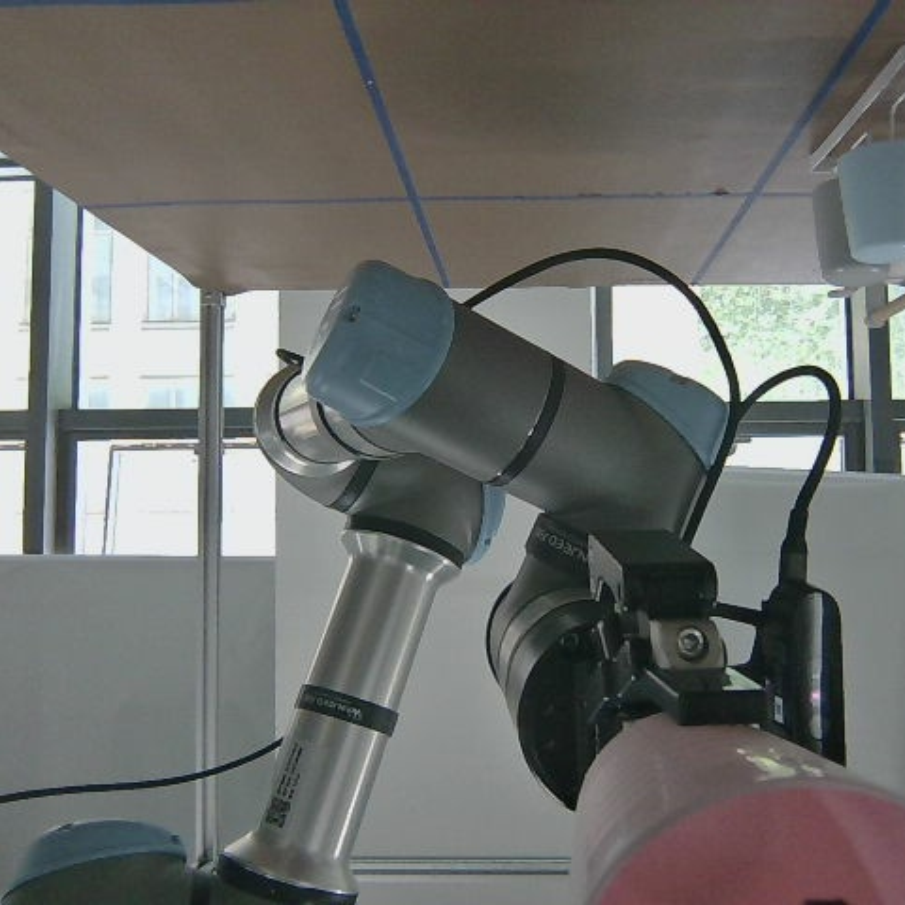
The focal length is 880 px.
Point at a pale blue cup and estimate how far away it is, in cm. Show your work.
Location: (885, 178)
Edge pixels: (886, 142), (886, 263)
Size in pixels = 263 - 142 = 121 px
Actual size: about 9.5 cm
Distance = focal length * actual size / size in pixels = 880 * 9.5 / 121 = 69.1 cm
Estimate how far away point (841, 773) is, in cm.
18.6
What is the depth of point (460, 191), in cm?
99.7
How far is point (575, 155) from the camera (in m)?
0.90
